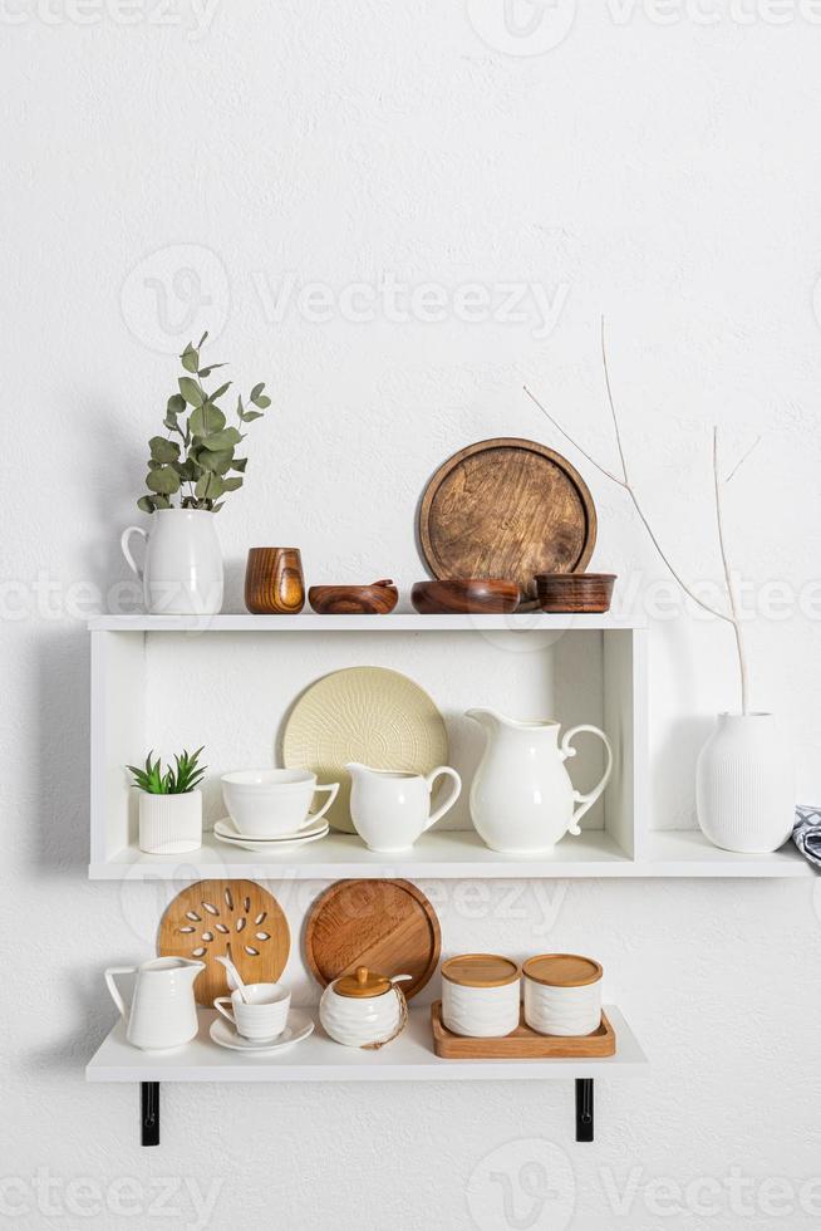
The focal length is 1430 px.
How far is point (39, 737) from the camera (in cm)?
208.1
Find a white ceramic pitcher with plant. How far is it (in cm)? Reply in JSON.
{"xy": [193, 491], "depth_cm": 205.4}
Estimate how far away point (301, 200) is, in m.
2.084
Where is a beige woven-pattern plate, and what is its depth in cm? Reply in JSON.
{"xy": [363, 730], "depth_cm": 205.2}
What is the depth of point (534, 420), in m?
2.083
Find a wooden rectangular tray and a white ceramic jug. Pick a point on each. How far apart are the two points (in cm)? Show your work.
Wooden rectangular tray: pixel (521, 1043), depth ≈ 190.8 cm
White ceramic jug: pixel (527, 784), depth ≈ 189.9 cm
Offset in the image plane ≈ 34.7 cm
Depth offset = 190.8 − 189.9 = 0.9 cm
Straight-line distance = √(offset in the image plane² + depth offset²) = √(34.7² + 0.9²) = 34.7 cm
